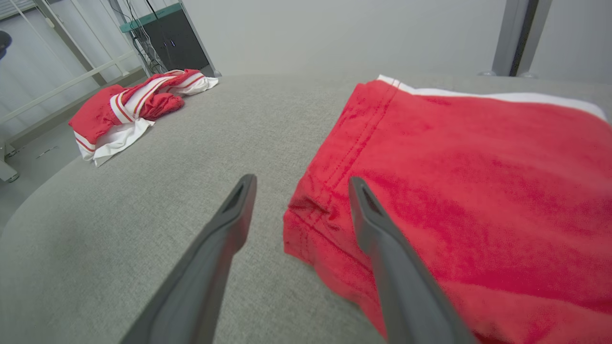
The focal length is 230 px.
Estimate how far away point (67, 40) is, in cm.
210.2
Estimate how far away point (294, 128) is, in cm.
25.0
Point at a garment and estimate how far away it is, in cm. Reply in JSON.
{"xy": [483, 167], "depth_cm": 10.7}
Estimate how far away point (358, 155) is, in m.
0.13
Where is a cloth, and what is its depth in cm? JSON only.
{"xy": [113, 118], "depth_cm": 35.1}
